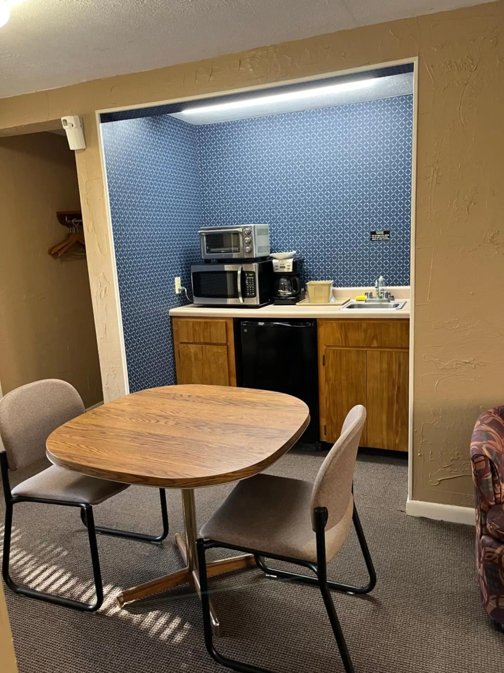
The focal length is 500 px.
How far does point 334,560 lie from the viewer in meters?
2.21

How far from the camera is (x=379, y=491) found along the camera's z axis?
2.80 meters

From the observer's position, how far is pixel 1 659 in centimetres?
74

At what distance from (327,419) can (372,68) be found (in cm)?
202

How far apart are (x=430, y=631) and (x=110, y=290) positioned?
2.39 meters

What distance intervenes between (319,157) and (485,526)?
8.99 ft

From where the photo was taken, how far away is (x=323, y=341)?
10.4 feet

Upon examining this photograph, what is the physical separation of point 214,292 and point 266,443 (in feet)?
6.63

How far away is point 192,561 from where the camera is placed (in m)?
2.09

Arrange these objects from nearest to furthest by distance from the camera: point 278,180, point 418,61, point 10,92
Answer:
point 418,61 < point 10,92 < point 278,180

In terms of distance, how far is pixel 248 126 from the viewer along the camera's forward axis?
3818mm

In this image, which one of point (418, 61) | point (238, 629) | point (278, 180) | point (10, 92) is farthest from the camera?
point (278, 180)

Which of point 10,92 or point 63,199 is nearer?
point 10,92

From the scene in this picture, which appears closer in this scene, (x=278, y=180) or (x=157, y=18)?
(x=157, y=18)

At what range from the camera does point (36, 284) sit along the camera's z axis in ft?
12.2

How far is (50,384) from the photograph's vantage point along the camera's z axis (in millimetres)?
2348

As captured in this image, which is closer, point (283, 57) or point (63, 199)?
point (283, 57)

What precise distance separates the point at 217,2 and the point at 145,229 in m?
1.61

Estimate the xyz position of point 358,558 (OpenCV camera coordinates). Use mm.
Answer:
(472, 980, 2223)

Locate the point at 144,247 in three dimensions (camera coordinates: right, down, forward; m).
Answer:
(-0.71, -0.59, 3.33)

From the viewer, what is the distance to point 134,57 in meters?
2.49

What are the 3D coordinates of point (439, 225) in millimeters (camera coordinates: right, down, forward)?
(844, -498, 2266)

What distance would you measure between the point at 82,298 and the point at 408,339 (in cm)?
265
